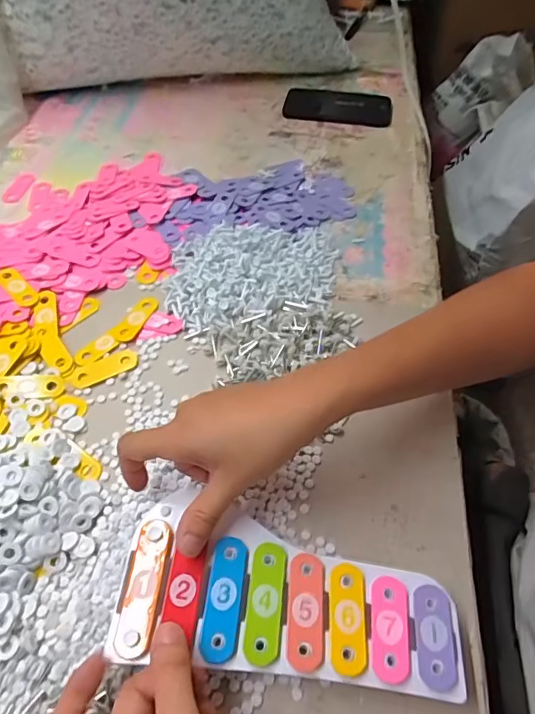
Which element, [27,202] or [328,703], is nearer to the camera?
[328,703]

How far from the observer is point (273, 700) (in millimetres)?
323

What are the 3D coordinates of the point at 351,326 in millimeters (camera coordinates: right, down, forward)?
(87, -32, 501)

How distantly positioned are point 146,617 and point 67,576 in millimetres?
86

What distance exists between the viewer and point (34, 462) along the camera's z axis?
1.323 feet

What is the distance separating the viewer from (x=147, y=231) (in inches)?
22.51

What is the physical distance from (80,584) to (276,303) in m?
0.312

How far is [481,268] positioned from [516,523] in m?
0.411

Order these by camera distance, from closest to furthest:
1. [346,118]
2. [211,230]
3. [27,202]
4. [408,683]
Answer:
[408,683] < [211,230] < [27,202] < [346,118]

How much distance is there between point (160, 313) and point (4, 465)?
0.678 ft

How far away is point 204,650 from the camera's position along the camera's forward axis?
1.024 ft

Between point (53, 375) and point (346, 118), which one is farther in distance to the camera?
point (346, 118)

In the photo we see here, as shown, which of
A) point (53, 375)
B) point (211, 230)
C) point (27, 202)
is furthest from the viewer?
point (27, 202)

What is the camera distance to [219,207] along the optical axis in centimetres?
58.9

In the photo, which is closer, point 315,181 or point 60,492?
point 60,492

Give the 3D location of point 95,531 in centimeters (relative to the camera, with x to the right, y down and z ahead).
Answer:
(-13.8, 14.0, 38.8)

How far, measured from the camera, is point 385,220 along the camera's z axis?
0.591 meters

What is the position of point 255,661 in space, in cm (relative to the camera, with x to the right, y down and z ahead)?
(-0.8, 19.4, 30.7)

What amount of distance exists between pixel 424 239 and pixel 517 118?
284 millimetres

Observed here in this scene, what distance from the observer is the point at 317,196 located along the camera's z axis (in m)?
0.613

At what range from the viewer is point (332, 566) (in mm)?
343

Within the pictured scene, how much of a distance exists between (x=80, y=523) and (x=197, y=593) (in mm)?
119

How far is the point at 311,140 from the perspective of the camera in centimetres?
69.6
